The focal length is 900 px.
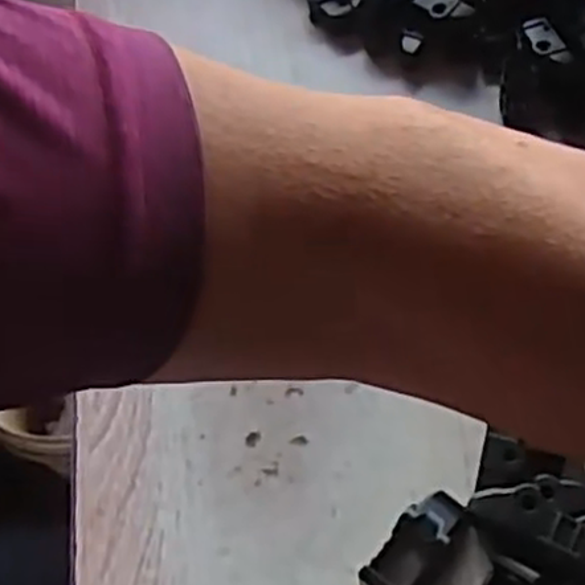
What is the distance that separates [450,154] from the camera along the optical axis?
0.206 metres

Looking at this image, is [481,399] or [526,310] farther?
[481,399]

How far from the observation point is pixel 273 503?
39.9cm

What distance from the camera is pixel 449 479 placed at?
390 mm

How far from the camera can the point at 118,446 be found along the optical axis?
0.423m

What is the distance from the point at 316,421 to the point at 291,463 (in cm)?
2.1

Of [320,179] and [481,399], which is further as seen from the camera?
[481,399]

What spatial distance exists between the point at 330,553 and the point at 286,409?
0.067 metres

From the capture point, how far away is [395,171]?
0.204 m

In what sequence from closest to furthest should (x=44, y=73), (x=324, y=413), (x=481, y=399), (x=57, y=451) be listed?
(x=44, y=73) < (x=481, y=399) < (x=324, y=413) < (x=57, y=451)

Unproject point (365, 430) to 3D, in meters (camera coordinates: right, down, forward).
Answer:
(0.034, 0.060, 0.408)

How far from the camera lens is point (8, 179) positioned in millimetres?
193

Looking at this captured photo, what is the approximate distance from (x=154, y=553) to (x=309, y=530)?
6.3cm

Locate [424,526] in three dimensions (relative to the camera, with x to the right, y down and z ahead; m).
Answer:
(0.054, 0.091, 0.368)

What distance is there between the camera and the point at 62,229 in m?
0.194

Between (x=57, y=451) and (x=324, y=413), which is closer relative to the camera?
(x=324, y=413)

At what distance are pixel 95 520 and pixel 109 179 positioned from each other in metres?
0.243

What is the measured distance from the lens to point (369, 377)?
252mm

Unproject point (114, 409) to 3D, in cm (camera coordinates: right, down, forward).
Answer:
(-7.7, 5.0, 43.1)

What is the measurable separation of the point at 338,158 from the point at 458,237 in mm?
33

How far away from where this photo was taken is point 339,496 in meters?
0.394

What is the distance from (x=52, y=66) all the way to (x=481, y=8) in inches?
13.46

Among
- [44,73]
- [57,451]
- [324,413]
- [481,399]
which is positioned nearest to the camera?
[44,73]
